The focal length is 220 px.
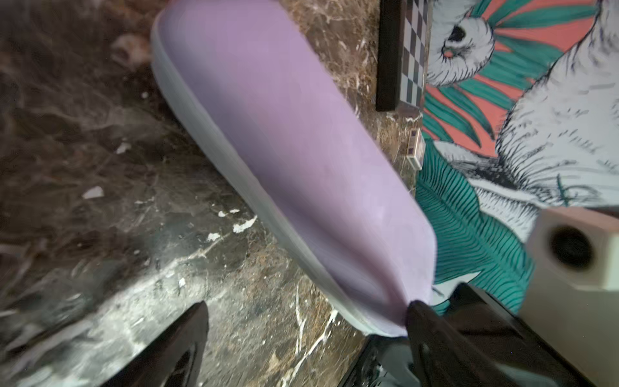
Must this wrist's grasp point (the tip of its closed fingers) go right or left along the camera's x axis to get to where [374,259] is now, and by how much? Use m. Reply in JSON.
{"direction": "right", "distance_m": 0.032}

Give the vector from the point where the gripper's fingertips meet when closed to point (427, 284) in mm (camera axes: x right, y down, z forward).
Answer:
(67, -2, 22)

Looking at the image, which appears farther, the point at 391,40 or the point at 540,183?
the point at 540,183

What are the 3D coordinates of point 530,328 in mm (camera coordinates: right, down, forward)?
(143, 83, 137)

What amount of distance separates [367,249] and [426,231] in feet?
0.184

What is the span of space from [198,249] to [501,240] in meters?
0.704

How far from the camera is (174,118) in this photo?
110 millimetres

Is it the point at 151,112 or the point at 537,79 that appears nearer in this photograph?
the point at 151,112

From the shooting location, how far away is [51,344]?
0.084 metres

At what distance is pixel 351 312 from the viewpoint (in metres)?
0.106

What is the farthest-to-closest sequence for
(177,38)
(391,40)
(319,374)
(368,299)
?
(391,40), (319,374), (368,299), (177,38)

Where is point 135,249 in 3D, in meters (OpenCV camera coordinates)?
(-0.080, 0.027, 0.102)

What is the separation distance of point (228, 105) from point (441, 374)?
0.395ft

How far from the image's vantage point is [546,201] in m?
0.494

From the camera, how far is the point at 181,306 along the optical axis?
122 millimetres

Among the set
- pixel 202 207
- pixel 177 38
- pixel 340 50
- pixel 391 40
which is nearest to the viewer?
pixel 177 38

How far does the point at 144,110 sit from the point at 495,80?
738 millimetres

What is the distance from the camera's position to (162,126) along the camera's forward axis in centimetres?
10.6

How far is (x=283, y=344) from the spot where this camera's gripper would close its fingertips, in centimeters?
13.6

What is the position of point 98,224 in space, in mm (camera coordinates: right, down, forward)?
(-86, 15, 91)

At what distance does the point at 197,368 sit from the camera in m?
0.086

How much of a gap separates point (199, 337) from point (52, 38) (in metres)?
0.117

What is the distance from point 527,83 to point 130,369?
2.544ft

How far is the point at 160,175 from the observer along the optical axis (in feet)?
0.354

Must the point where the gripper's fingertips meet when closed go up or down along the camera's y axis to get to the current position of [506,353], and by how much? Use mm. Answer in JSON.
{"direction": "down", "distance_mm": 30}

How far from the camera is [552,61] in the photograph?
48.1 cm

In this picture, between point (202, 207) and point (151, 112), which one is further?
point (202, 207)
